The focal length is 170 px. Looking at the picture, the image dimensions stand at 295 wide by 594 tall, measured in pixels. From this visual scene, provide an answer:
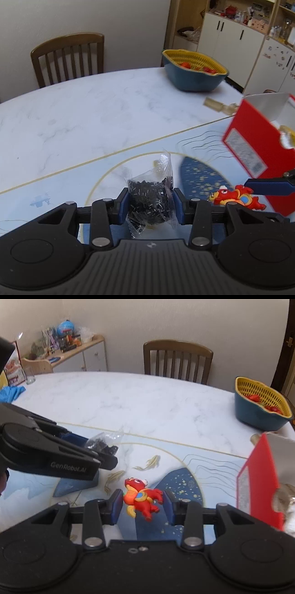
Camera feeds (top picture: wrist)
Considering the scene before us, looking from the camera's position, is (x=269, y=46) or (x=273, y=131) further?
(x=269, y=46)

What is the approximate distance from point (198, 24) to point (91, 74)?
252.5cm

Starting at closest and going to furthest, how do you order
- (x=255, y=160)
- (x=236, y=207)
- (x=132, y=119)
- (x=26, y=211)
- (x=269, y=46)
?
(x=236, y=207)
(x=26, y=211)
(x=255, y=160)
(x=132, y=119)
(x=269, y=46)

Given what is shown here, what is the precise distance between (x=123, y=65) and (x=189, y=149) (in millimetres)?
1102

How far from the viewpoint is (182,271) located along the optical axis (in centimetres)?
4.1

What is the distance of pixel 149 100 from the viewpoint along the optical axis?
1.312 ft

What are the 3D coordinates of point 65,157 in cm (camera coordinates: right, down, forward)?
(-14.2, 1.6, 27.2)

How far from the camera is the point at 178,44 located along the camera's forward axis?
102.67 inches

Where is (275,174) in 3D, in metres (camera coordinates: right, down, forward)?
(0.215, 0.044, 0.226)

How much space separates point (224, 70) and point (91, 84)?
379mm

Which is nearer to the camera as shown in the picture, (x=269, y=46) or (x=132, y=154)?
(x=132, y=154)

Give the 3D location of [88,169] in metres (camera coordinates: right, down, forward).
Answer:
(-0.095, 0.035, 0.261)

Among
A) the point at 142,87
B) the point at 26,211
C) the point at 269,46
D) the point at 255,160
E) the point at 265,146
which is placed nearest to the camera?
the point at 26,211

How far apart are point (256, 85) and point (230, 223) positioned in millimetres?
2213

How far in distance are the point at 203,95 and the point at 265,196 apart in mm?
314

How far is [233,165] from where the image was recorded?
11.64 inches

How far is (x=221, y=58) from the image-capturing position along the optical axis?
6.482 feet

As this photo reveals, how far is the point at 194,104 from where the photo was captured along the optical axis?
412mm

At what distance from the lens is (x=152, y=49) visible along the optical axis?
1.192 metres

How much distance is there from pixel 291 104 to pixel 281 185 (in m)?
0.404

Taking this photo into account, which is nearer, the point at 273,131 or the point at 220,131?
the point at 273,131

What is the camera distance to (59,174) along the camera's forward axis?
248mm

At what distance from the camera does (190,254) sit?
0.050m
